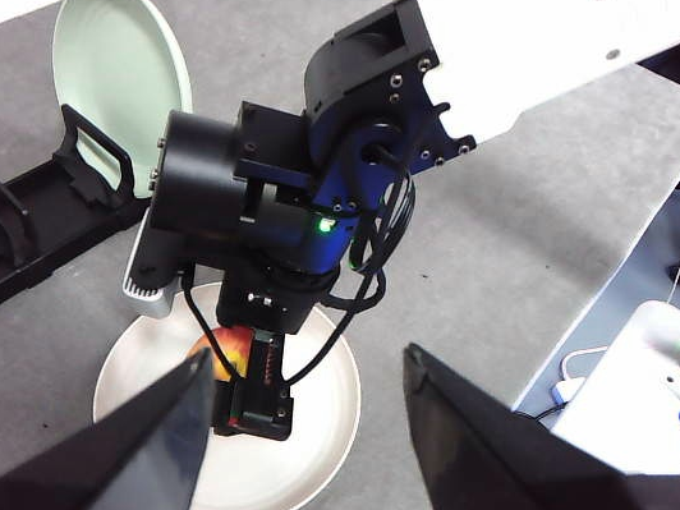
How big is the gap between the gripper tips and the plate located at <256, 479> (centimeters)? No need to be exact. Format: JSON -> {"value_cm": 32}
